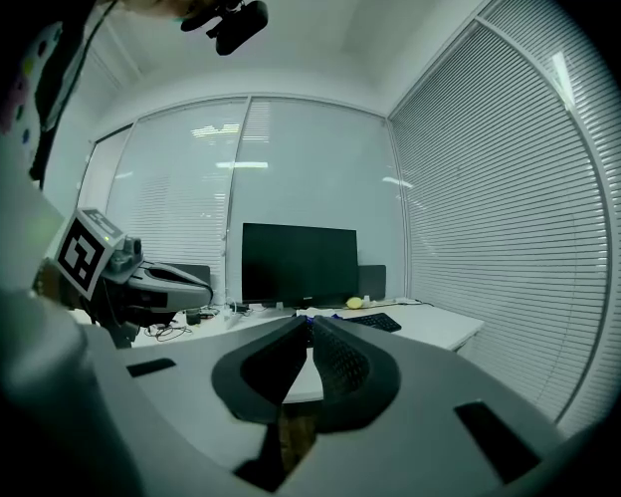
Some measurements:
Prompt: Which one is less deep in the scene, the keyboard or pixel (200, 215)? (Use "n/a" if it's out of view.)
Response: the keyboard

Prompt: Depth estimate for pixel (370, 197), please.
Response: about 100.1 cm

